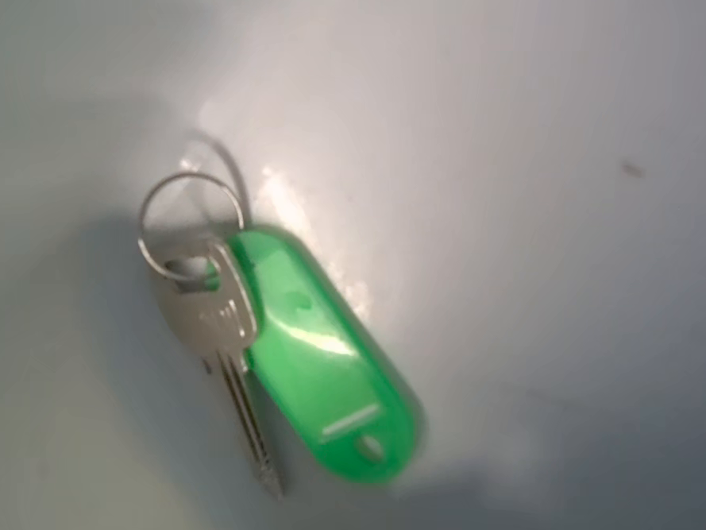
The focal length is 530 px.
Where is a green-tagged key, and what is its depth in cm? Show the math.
Pixel: (323, 372)
Edge pixels: (228, 241), (396, 473)
Apparent span = √((396 - 228)² + (473 - 241)²) = 286 px
Real span ≈ 5.0 cm
Distance from the camera = focal length × real span / apparent span = 530 × 5.0 / 286 = 9.3 cm
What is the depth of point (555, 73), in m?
0.07
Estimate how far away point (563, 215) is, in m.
0.07
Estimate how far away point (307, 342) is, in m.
0.10
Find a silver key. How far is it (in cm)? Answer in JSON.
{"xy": [213, 319], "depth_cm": 10.0}
